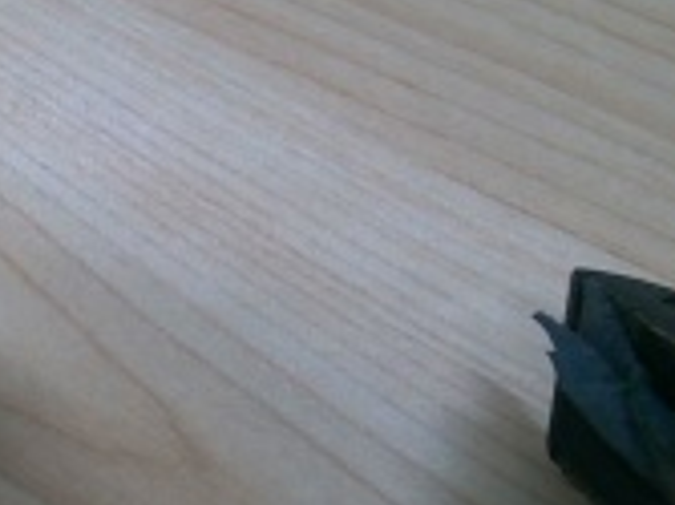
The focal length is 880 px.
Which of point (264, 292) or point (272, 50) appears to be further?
point (272, 50)

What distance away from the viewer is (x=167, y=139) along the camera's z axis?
12.6 cm

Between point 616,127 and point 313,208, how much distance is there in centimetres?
4.9

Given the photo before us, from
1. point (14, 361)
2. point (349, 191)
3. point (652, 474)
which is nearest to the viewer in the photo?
point (652, 474)

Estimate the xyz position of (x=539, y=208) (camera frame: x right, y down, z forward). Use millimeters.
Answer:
(28, -6, 132)

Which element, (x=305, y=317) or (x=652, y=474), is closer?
(x=652, y=474)

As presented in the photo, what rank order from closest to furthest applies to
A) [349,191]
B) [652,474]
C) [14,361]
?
[652,474] < [14,361] < [349,191]

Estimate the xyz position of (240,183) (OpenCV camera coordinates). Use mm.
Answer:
(-14, -10, 125)

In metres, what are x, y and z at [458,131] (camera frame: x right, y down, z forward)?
(0.017, -0.018, 0.137)

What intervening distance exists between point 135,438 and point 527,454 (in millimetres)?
48

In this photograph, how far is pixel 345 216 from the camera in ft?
0.412

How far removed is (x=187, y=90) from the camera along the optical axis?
0.433 feet

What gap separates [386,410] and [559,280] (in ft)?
0.104

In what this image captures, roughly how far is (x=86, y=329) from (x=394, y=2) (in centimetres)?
7.5

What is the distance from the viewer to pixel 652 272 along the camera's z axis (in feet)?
0.426

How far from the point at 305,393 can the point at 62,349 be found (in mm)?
31

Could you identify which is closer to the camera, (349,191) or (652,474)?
(652,474)

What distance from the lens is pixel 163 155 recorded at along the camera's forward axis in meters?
0.125

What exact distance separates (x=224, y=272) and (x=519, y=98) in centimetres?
5.5

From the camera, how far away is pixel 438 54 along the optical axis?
144 mm

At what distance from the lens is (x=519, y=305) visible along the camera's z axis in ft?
0.405

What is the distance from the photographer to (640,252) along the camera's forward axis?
5.17 inches

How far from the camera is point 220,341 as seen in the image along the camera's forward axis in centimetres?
11.3
